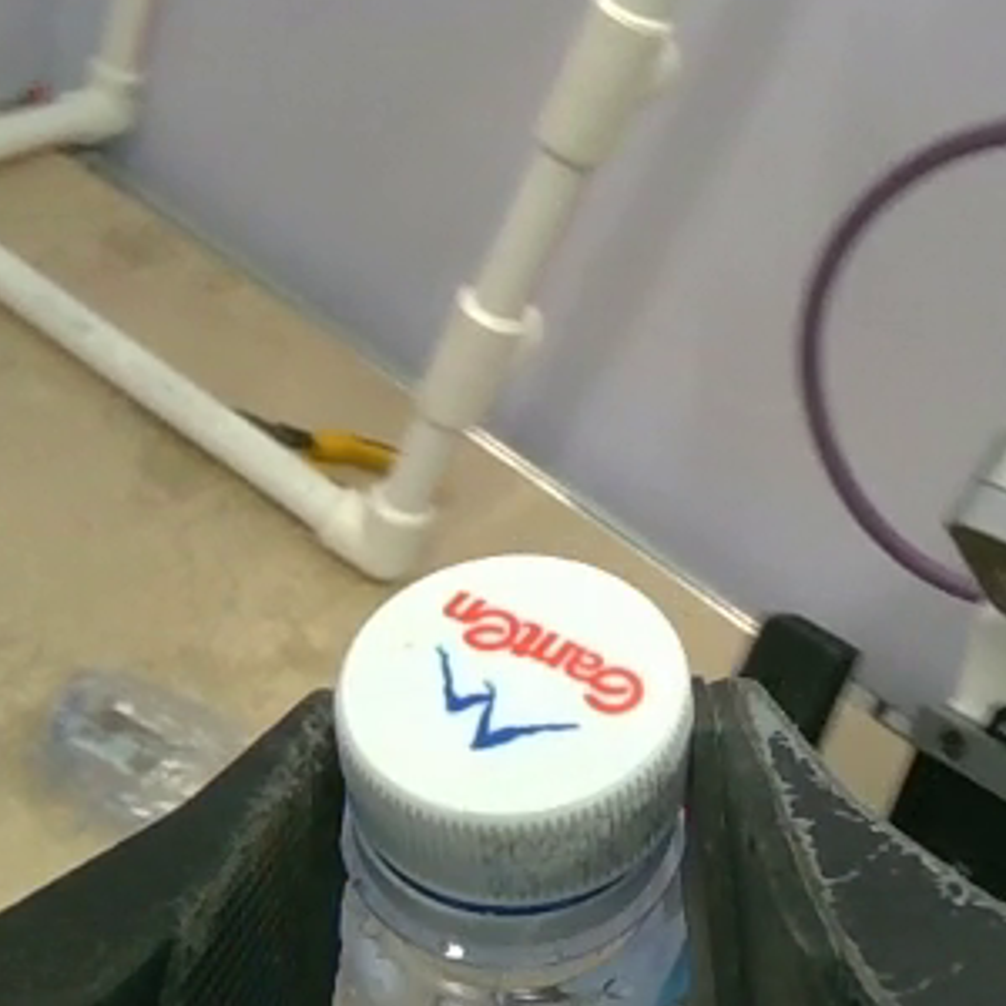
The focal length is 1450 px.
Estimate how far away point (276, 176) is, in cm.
93.1
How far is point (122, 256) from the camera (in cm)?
86.2
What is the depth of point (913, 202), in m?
0.747
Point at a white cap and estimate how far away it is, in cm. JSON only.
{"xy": [511, 709], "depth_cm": 12.3}
